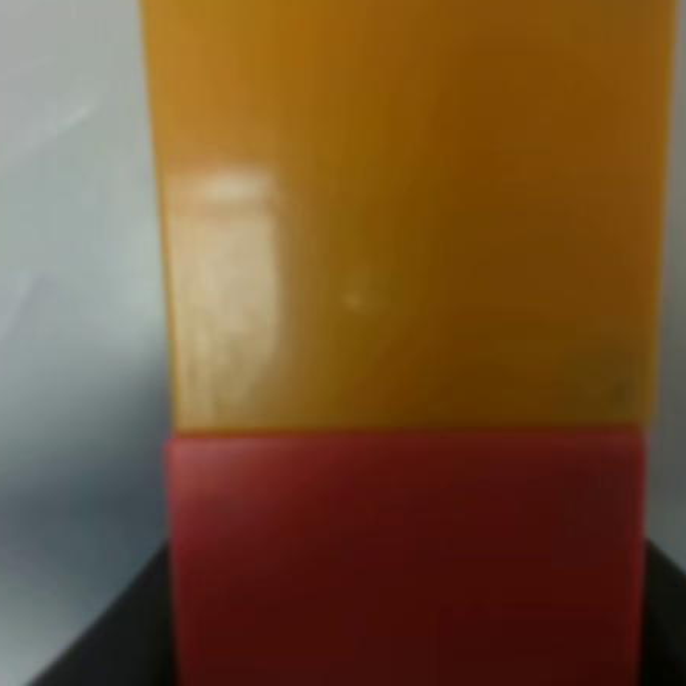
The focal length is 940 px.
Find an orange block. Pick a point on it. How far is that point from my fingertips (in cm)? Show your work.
Where the fingertips would meet: pixel (376, 550), depth ≈ 12.0 cm
Orange block: pixel (408, 192), depth ≈ 7.7 cm
Ahead = object depth − fingertip depth = 7.7 − 12.0 = -4.3 cm
Right of the fingertips ≈ 0.2 cm
Down from the fingertips ≈ -4.0 cm
Total distance = √(ahead² + right² + down²) = √((-4.3)² + 0.2² + (-4.0)²) = 5.9 cm
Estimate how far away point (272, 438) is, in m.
0.083
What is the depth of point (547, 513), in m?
0.083
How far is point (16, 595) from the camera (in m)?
0.117
